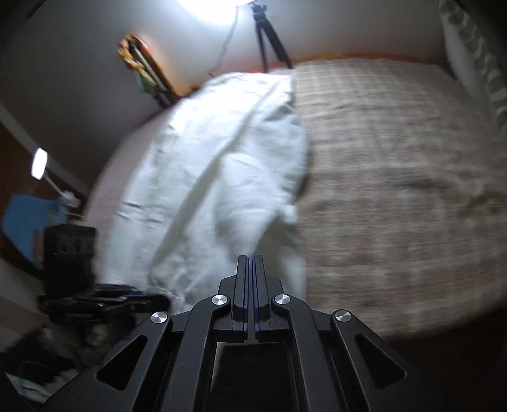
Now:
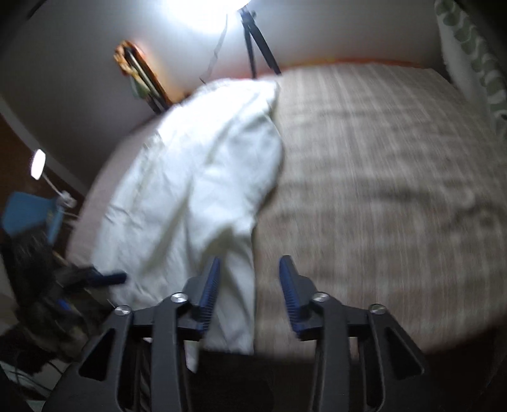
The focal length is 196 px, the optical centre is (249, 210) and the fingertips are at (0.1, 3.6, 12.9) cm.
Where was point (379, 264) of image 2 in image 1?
[411, 248]
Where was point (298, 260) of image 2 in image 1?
[340, 246]
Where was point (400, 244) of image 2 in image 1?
[427, 230]
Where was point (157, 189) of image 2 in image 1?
[176, 182]
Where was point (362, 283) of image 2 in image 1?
[398, 266]
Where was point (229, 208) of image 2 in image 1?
[263, 198]
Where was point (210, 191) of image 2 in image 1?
[238, 183]
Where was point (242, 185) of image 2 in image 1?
[274, 176]
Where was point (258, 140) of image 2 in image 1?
[283, 131]
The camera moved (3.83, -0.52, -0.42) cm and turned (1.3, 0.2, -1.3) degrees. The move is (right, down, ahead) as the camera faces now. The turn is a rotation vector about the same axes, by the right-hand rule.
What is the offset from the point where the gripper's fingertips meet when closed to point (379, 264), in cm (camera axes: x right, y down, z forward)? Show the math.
Same point in image 1: (411, 248)
Lens distortion: too large to triangulate
Depth by eye ≈ 13.9 cm
Right of the camera ≈ 11.4 cm
Down from the camera ≈ 4.7 cm
Offset = (right, down, depth) − fingertips = (11.4, 4.7, 13.9) − (0.1, 3.6, 12.9) = (11.3, 1.1, 1.0) cm
If I closed now, would that point be between the fingertips? no
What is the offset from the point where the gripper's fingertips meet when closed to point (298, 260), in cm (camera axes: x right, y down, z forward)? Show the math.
Same point in image 1: (340, 246)
Lens distortion: too large to triangulate
Depth by eye ≈ 17.1 cm
Right of the camera ≈ 4.5 cm
Down from the camera ≈ 4.6 cm
Offset = (right, down, depth) − fingertips = (4.5, 4.6, 17.1) − (0.1, 3.6, 12.9) = (4.4, 1.0, 4.2) cm
If I closed now, would that point be between the fingertips? no
